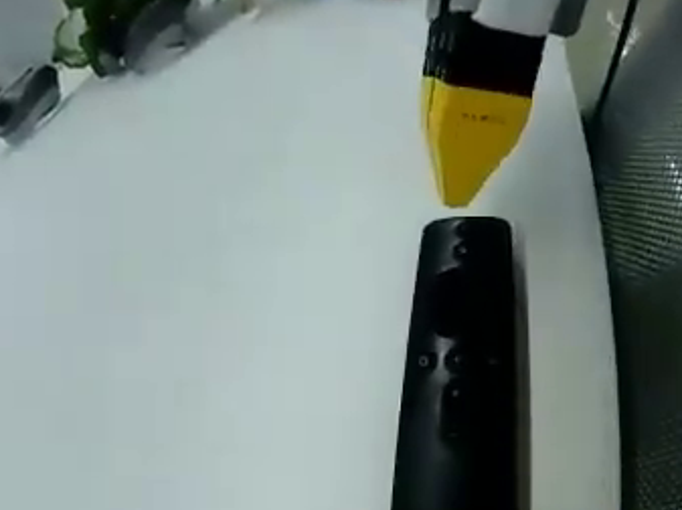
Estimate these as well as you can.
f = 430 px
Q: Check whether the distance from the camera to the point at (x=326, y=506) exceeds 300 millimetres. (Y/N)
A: N
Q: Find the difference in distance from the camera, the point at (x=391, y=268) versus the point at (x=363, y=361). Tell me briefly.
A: Around 24 millimetres deeper.
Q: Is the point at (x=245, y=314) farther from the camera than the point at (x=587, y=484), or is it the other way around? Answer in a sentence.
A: The point at (x=245, y=314) is the farther one.
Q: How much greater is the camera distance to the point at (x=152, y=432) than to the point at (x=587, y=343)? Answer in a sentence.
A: It's 22 millimetres deeper.
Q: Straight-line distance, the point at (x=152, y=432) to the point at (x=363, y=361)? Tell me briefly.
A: Close to 97 millimetres.
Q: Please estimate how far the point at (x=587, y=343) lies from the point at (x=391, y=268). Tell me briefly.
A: Estimated: 86 millimetres.
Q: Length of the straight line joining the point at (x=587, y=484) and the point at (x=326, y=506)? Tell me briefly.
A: Roughly 87 millimetres.
